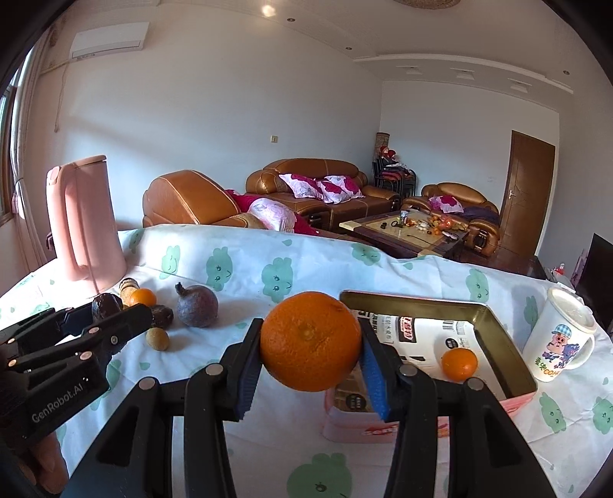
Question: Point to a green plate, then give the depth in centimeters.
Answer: This image doesn't seem to have a green plate in it.

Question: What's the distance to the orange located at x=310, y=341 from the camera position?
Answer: 9 cm

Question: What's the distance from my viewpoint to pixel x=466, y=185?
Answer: 324 cm

